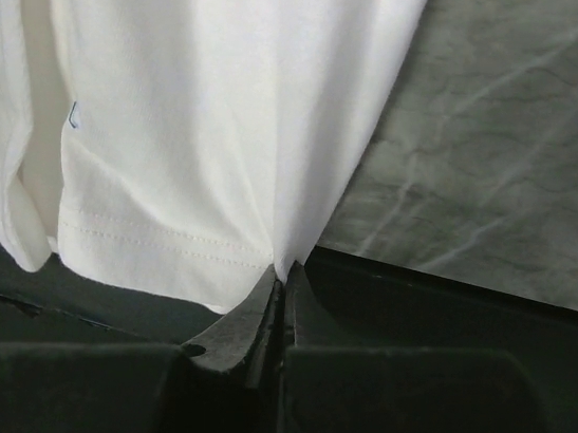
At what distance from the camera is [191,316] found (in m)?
0.17

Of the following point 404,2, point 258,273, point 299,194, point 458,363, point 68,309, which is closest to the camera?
point 458,363

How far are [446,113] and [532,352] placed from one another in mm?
92

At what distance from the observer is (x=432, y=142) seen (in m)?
0.12

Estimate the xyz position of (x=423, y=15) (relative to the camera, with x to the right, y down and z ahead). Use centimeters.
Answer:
(3.4, -5.1, 10.4)

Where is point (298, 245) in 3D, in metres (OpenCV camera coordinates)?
(0.003, 0.010, 0.136)

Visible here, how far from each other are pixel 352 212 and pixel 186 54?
0.07 meters

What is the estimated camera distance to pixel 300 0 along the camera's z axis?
0.11 metres

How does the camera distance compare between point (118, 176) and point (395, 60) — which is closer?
point (395, 60)

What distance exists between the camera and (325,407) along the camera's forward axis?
0.100 ft

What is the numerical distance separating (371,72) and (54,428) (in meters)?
0.10

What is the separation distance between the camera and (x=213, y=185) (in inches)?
5.41

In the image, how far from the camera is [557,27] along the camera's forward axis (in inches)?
3.86

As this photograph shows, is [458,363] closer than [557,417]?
Yes

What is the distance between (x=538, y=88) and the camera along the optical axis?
10.5cm

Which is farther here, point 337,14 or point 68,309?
point 68,309

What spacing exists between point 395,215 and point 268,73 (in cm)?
5.8

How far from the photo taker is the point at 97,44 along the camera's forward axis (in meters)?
0.12

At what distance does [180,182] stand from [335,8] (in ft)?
0.23

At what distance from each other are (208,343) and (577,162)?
0.11m

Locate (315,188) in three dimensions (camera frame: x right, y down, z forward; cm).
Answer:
(0.8, -0.8, 12.7)

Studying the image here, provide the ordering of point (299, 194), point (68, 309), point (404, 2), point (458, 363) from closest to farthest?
point (458, 363) < point (404, 2) < point (299, 194) < point (68, 309)

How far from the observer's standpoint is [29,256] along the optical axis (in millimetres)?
153
